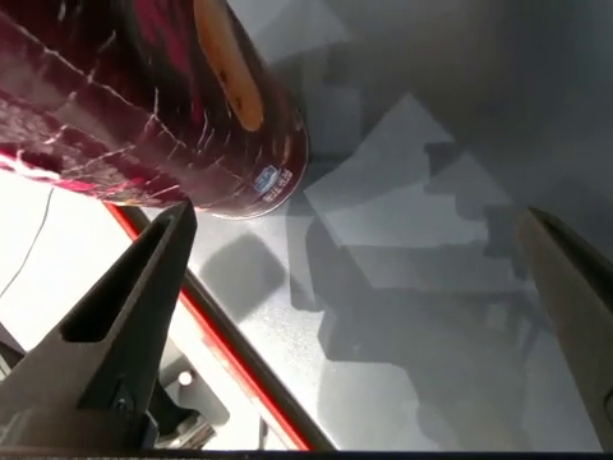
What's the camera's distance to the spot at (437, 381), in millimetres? ~207 millimetres
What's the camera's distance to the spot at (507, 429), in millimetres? ~200 millimetres
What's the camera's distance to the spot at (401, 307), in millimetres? ~214 millimetres
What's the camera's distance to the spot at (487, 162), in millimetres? ~210 millimetres
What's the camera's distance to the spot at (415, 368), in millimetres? ~209 millimetres
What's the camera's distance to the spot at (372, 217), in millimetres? ~220 millimetres
